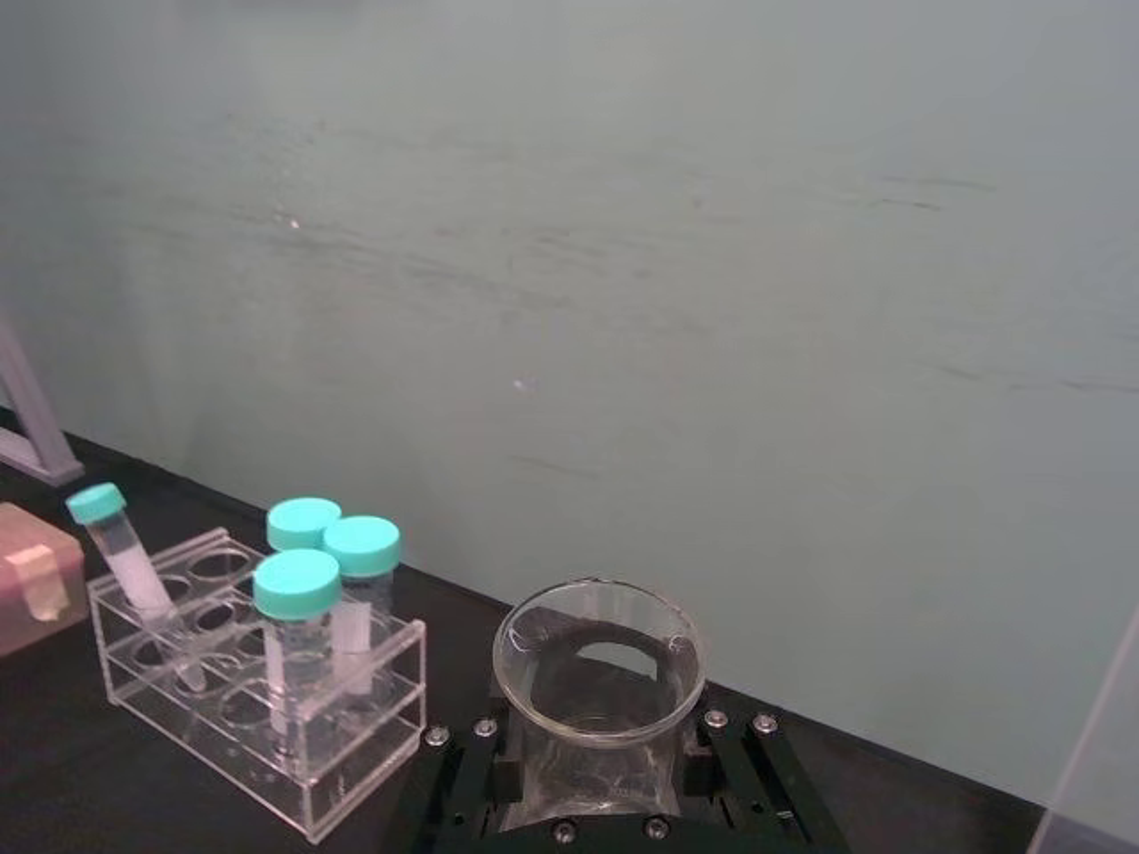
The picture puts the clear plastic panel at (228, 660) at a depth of 32.6 centimeters.
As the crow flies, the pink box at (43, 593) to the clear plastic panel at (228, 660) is 17.1 centimeters.
